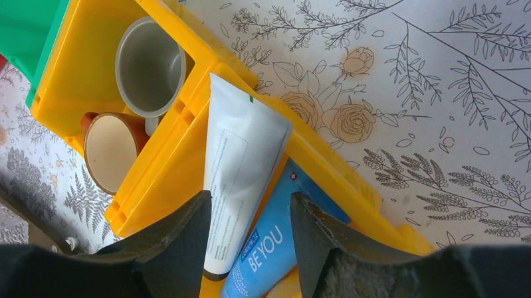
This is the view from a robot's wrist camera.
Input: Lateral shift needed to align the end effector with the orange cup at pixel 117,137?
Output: 0.101 metres to the left
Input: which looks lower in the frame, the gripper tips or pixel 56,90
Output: the gripper tips
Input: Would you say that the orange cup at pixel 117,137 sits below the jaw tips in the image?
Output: no
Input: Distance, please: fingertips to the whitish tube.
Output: 0.036 metres
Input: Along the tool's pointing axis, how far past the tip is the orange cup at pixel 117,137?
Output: 0.071 metres
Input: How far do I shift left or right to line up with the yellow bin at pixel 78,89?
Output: 0.141 metres to the left
